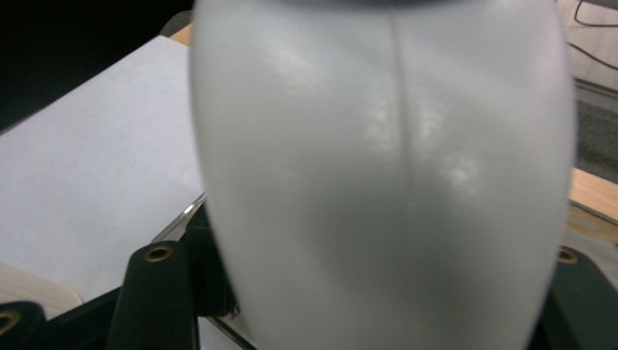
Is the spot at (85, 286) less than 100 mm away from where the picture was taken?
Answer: no
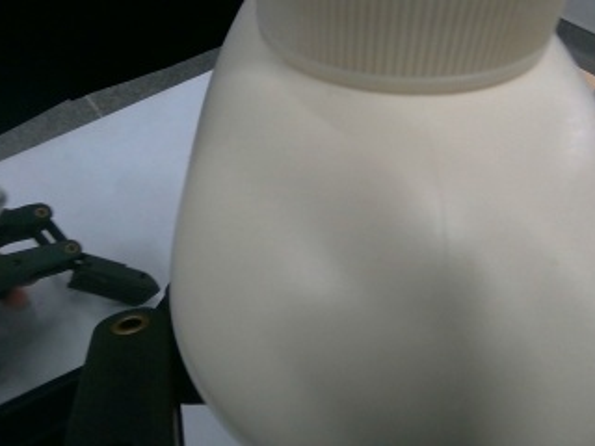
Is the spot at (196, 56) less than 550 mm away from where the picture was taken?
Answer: no
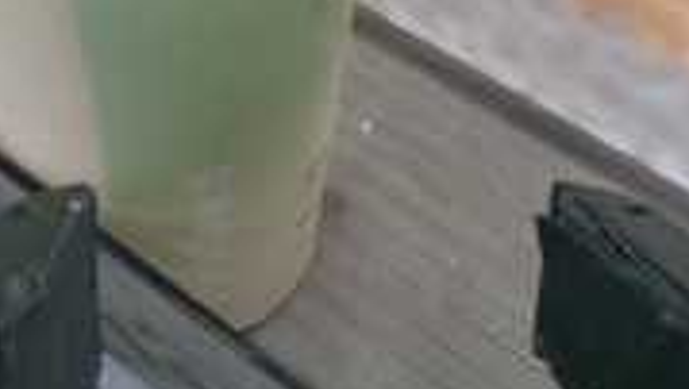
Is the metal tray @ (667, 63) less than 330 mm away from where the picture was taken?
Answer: yes
